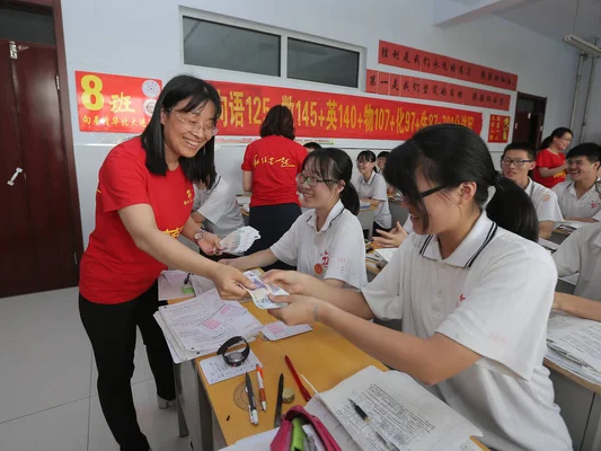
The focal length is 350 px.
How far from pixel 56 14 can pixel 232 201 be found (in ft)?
6.78

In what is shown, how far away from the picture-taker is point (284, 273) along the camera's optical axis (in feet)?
4.02

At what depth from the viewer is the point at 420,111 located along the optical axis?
5.20 m

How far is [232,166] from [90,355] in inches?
89.2

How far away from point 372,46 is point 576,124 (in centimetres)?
548

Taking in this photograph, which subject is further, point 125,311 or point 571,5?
point 571,5

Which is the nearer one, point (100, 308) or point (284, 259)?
point (100, 308)

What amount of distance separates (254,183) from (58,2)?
7.03 ft

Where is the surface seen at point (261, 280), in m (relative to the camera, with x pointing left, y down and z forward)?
(0.13, 0.18, 1.17)

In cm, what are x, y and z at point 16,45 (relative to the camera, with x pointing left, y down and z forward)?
(230, -146, 296)

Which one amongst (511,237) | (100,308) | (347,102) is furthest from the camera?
(347,102)

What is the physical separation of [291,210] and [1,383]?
2062mm

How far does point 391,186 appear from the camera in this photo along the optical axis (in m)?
0.93

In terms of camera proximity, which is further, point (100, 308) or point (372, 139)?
point (372, 139)

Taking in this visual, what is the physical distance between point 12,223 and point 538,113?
8308mm

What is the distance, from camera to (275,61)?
404 centimetres

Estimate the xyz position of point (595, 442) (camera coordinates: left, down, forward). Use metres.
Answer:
(-0.89, 0.65, 1.03)

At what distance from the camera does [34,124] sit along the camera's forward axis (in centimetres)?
313

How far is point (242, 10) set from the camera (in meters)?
3.63

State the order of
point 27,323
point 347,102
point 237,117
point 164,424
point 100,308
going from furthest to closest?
point 347,102
point 237,117
point 27,323
point 164,424
point 100,308

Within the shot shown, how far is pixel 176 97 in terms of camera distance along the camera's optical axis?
1.20 m

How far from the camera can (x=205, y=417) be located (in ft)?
3.60

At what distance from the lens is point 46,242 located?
3.32m
